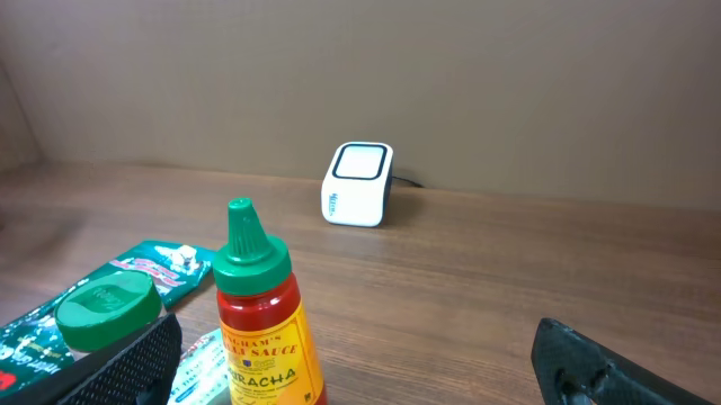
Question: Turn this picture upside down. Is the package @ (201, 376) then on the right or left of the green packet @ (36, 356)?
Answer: Left

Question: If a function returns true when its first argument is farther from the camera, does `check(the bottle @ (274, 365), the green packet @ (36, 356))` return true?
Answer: No

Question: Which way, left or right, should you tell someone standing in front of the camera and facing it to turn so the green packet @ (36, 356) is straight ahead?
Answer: Right

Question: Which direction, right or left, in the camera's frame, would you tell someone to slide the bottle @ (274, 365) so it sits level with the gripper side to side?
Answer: Right

